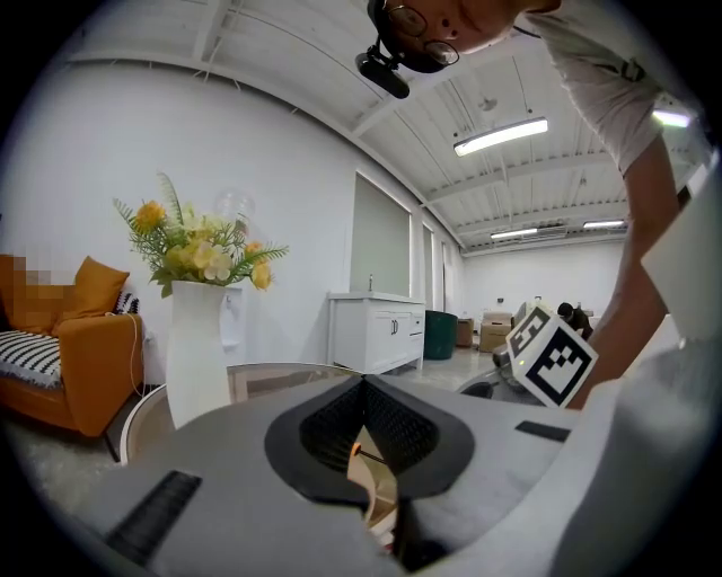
Is the surface at 489,298 more distant from the camera than 30 ft? (yes/no)
Answer:
No
Is the surface at 298,355 more distant from the camera than 10 ft? (yes/no)
Answer:
No
Is the surface at 393,171 more distant from the camera than 5.1 ft? (yes/no)
Answer:
Yes
Is the surface at 322,157 more distant from the camera than 10 ft? (yes/no)
Answer:
No
Is the surface at 276,356 more distant from the camera than 2 ft? (yes/no)
Answer:
Yes
Is the surface at 388,159 more distant from the camera than 10 ft? (yes/no)
Answer:
No
Along the viewing direction, how far away is the surface at 307,169, in feet? Answer in a sentence.
Answer:
The depth is 4.8 ft.
